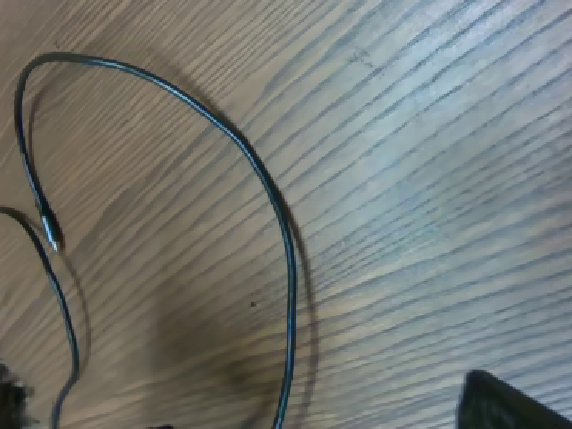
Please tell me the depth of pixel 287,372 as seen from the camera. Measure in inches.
12.0 in
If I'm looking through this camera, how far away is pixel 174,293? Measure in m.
0.336 m
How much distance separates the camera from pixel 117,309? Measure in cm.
36.3 cm
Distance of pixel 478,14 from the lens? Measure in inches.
8.9 in
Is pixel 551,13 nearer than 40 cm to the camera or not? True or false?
true
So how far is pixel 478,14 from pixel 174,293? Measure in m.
0.241 m
